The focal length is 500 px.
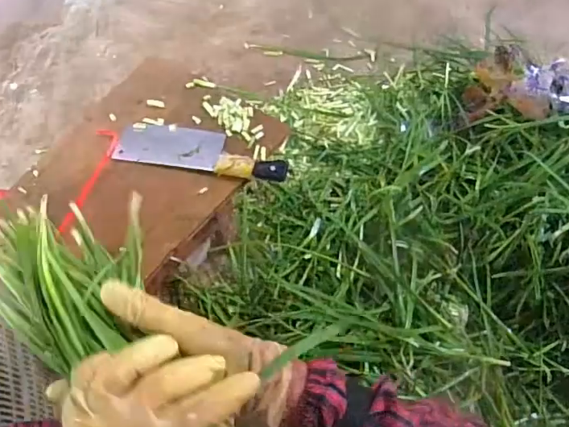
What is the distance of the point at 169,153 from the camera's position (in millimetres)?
721

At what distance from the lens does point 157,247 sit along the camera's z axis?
65.7 centimetres

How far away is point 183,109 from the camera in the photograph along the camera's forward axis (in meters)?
0.764

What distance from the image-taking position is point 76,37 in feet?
4.041

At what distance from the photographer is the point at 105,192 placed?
26.81 inches

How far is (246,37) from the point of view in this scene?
46.78 inches
